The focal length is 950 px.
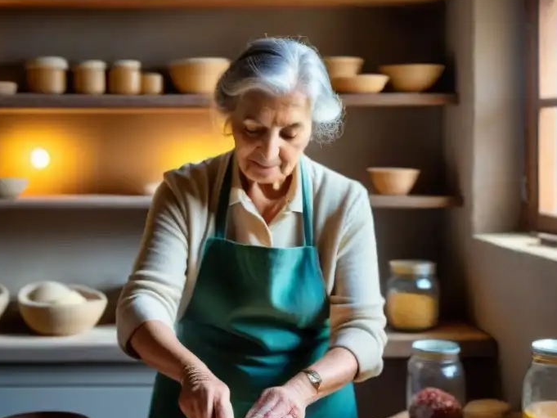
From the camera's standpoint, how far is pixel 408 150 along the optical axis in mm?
3750

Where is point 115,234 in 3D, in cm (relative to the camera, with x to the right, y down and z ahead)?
(-64, 10, 370)

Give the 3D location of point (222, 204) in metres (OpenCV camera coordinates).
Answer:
(-0.13, -0.01, 2.19)

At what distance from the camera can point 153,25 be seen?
3644mm

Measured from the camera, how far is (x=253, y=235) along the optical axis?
2.18m

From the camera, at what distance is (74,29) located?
364cm

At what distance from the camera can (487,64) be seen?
10.8 ft

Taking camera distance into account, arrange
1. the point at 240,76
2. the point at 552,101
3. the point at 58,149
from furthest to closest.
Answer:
the point at 58,149, the point at 552,101, the point at 240,76

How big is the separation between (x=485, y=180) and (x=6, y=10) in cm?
189

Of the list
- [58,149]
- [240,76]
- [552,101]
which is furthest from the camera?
[58,149]

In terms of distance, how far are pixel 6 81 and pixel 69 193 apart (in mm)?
487

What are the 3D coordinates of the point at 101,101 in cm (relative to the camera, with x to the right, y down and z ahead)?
(-63, -38, 335)

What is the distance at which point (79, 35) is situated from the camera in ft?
11.9

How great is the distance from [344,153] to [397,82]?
1.29 feet

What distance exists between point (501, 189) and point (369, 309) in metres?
1.42

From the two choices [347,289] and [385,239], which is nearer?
[347,289]

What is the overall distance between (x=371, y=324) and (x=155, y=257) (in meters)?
0.49

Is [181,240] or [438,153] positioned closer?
[181,240]

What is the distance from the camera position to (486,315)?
10.8ft

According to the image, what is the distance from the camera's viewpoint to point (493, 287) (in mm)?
3192

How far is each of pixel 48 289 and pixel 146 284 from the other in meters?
1.55

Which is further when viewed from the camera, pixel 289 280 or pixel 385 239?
pixel 385 239

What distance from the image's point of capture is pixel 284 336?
220 cm
